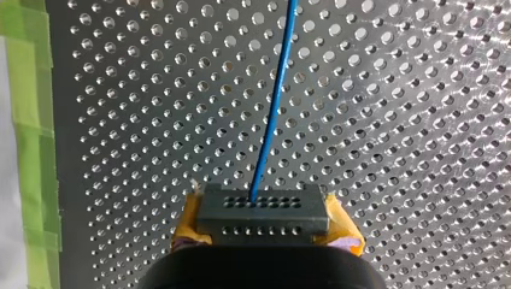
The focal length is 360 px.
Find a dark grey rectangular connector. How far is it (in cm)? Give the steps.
Pixel: (286, 217)
Edges: (198, 214), (327, 214)
Size in pixels = 327 − 198 = 129 px
Actual size ≈ 4.1 cm
Distance = focal length × actual size / size in pixels = 360 × 4.1 / 129 = 11.4 cm
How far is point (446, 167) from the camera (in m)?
0.321
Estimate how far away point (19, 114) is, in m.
0.342
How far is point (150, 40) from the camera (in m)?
0.298
